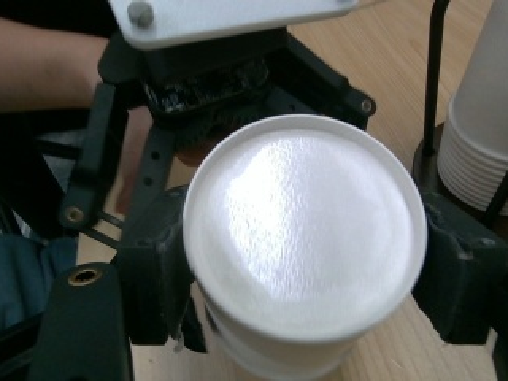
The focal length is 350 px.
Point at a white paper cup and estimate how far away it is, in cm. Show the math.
Pixel: (307, 234)
Opposite edges: (213, 153), (378, 323)
Span in pixels = √((378 − 213)² + (323 − 153)²) = 237 px
Real span ≈ 5.3 cm
Depth = focal length × real span ÷ span in pixels = 350 × 5.3 ÷ 237 = 7.8 cm
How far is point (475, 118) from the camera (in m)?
0.173
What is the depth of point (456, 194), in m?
0.216
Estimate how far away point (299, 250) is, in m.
0.077
